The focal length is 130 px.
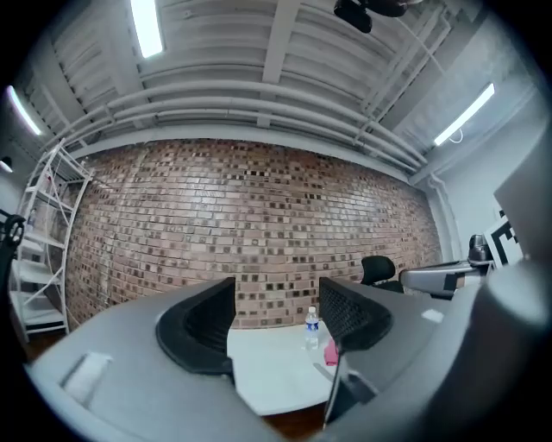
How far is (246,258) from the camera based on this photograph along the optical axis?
830mm

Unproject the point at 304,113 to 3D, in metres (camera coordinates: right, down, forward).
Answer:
(0.251, -0.980, 1.012)

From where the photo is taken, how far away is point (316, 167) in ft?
4.13

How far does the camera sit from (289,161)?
1205mm

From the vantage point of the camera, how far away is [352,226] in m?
1.10

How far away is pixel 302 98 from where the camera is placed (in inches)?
35.78

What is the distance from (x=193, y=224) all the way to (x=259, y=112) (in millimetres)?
1152

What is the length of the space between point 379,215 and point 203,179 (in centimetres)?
178.0

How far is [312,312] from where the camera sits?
514 mm

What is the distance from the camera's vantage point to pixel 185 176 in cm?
92.5

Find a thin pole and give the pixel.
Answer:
(334, 389)

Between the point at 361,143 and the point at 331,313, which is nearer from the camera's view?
the point at 331,313

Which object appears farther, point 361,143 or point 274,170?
point 361,143

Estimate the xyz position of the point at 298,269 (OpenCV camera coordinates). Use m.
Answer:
(0.153, 0.368, 0.876)

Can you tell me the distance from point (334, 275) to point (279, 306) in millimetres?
476

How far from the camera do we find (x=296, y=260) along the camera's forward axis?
89.6 centimetres

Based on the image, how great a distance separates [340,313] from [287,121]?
1.46m

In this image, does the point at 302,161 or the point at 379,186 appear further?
the point at 379,186
